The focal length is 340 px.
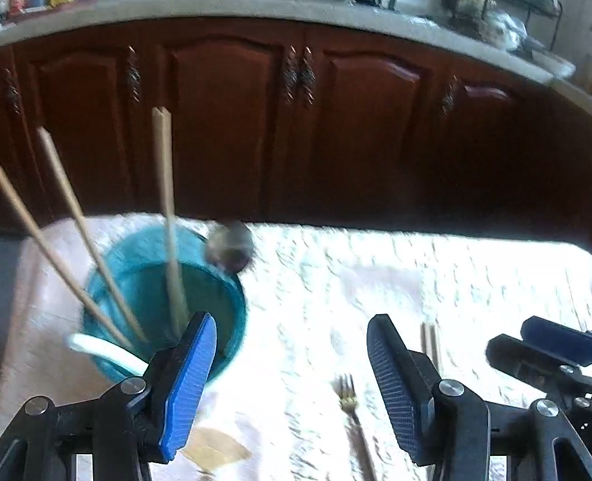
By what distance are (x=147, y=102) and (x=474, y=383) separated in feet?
2.959

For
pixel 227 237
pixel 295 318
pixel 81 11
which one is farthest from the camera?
pixel 81 11

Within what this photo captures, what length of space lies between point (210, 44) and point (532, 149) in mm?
1011

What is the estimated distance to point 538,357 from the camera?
5.02 inches

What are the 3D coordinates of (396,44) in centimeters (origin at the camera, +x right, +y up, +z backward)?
(25.3, 48.9, -73.8)

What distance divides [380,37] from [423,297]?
0.659 meters

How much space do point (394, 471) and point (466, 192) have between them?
101.9 cm

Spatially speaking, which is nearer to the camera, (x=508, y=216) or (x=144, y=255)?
(x=144, y=255)

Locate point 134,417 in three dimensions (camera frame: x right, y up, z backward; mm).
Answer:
(-38, -42, -68)

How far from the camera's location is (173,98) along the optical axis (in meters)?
0.786

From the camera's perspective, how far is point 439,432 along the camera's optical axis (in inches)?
2.65

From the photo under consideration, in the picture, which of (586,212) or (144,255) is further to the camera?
(586,212)

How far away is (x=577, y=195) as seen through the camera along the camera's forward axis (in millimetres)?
741

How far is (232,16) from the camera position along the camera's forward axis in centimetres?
66.3

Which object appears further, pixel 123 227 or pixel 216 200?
pixel 216 200

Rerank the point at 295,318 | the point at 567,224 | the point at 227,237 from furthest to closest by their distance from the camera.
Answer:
the point at 567,224
the point at 295,318
the point at 227,237

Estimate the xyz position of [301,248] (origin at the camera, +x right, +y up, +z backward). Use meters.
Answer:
(0.006, -0.008, -0.386)

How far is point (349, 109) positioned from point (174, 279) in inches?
29.37

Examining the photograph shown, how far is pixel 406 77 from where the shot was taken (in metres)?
0.802

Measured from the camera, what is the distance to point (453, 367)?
0.343 meters

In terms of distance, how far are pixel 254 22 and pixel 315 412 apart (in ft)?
2.547

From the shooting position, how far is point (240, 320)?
23.5 cm

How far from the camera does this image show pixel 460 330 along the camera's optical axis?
1.246 ft
